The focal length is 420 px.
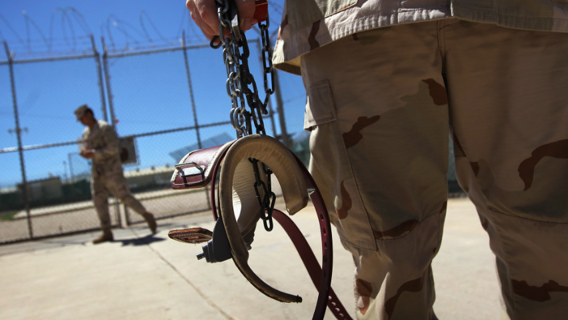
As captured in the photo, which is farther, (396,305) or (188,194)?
(188,194)

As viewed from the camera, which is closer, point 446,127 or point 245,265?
point 245,265

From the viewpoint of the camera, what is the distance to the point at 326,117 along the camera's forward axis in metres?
1.08

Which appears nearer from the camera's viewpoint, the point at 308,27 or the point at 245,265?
the point at 245,265

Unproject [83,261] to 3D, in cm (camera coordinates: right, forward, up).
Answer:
(-176, 363, -88)

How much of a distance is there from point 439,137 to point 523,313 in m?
0.49

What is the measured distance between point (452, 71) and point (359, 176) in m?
0.35

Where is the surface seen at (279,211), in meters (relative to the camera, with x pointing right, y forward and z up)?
(-0.01, 1.19, -0.14)

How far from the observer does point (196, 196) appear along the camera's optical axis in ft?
39.9

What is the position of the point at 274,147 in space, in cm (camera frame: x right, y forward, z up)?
(-2, 95, 3)

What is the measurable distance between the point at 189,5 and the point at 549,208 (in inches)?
41.1

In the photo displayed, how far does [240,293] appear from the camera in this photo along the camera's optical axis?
6.82 feet

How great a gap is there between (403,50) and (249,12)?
1.27 ft

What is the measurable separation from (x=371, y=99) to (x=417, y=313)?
0.55 metres

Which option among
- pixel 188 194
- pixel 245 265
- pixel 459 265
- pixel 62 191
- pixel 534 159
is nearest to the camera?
pixel 245 265

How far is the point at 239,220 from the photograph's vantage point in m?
0.99

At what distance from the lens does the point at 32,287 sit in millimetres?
2788

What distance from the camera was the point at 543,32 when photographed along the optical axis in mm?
1016

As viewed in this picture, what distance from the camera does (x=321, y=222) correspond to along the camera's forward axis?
103 centimetres

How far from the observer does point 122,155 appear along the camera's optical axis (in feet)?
20.3

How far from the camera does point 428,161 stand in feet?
3.49

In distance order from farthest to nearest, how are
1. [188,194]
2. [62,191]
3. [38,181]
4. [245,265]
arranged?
[188,194], [62,191], [38,181], [245,265]

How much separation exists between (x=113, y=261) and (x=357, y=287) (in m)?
2.80
